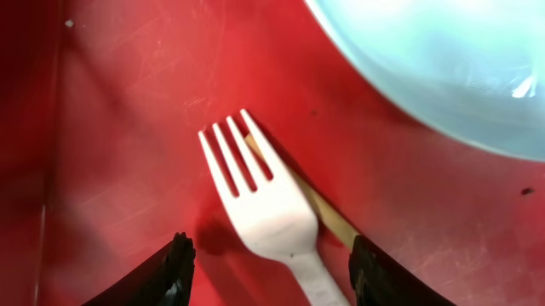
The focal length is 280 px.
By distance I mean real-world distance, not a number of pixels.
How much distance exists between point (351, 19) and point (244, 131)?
0.157 feet

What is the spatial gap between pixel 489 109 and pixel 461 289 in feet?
0.253

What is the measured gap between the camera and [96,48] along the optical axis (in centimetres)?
8.4

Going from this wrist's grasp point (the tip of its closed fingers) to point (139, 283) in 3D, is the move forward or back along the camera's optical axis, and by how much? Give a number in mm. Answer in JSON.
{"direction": "back", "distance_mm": 33}

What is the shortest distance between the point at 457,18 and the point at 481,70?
0.75 inches

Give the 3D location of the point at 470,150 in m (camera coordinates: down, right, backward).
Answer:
(-0.001, 0.071, -0.099)

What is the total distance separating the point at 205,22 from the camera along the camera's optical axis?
0.083m

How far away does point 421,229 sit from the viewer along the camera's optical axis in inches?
4.20

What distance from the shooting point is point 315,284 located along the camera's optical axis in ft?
0.345

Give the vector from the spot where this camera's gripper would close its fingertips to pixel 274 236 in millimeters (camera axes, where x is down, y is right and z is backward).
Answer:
(-5, 1, 0)

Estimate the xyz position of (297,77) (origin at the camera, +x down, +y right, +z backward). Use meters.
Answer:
(-0.024, 0.008, -0.089)

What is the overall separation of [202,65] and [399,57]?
0.062m

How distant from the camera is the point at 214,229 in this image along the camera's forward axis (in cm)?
10.2

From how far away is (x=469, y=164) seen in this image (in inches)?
3.93

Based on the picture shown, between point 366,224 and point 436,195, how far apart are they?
0.092 feet

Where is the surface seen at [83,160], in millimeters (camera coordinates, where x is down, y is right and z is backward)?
(2, -65, -93)

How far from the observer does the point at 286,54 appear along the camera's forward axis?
87 mm

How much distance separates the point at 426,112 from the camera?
0.089 meters

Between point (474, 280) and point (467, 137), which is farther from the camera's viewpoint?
point (474, 280)

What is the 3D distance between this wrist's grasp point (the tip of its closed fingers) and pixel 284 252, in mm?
6

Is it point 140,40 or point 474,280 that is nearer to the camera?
point 140,40

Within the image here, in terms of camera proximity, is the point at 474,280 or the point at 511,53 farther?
the point at 474,280

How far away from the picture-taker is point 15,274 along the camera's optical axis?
0.331 ft

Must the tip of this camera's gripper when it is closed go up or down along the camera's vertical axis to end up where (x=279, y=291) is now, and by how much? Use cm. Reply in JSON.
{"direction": "down", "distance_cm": 2.3}

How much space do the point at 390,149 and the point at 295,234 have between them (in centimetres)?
4.5
